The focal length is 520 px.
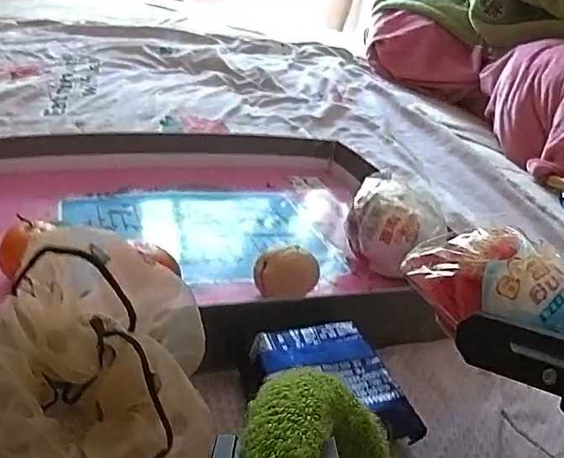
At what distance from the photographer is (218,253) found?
0.306 meters

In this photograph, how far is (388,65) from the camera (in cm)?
103.1

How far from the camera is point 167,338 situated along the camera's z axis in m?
0.173

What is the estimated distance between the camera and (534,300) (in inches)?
6.37

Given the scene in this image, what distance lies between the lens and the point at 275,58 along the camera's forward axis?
0.901 metres

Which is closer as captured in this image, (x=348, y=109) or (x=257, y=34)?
(x=348, y=109)

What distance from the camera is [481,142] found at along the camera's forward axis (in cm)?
78.9

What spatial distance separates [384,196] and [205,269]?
112mm

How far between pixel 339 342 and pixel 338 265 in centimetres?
11.0

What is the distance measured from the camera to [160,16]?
1271 mm

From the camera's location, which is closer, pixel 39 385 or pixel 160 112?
pixel 39 385

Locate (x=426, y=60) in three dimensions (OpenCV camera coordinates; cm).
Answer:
(28.8, -35.1, 99.1)

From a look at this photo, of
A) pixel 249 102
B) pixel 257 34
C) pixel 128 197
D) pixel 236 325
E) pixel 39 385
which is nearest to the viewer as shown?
pixel 39 385

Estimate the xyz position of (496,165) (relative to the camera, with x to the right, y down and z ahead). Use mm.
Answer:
(305, -99, 701)

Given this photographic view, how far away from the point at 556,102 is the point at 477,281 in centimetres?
64.8

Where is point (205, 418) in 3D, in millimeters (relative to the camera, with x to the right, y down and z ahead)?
(-25, 62, 162)

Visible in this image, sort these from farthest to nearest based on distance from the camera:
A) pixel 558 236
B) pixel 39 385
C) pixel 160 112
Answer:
pixel 160 112, pixel 558 236, pixel 39 385

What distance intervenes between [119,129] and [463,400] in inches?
15.24

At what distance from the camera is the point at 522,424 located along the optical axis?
22.5cm

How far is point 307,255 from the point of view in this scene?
0.867 ft

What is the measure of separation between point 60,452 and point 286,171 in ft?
1.086

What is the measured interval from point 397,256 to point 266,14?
9.630ft

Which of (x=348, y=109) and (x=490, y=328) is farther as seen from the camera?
(x=348, y=109)
